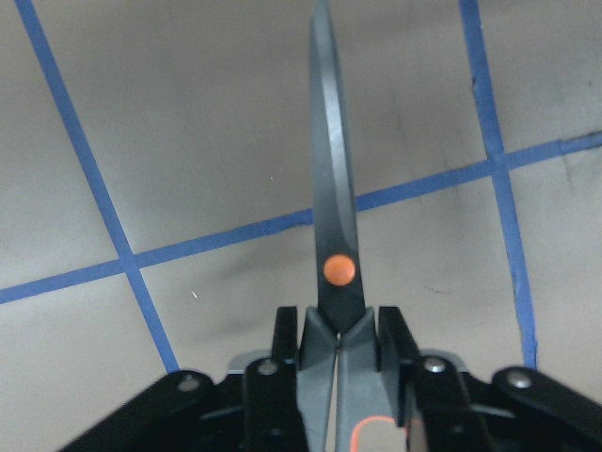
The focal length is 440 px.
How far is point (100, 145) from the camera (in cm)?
26.7
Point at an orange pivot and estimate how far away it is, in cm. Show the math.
Pixel: (340, 266)
Edges: (324, 270), (356, 270)
Size in the image = 356 - 324 = 32 px
Physical size ≈ 1.0 cm
Distance from the camera = focal length · physical size / size in the image = 440 · 1.0 / 32 = 13.8 cm
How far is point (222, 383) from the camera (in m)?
0.107
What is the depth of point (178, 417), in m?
0.093
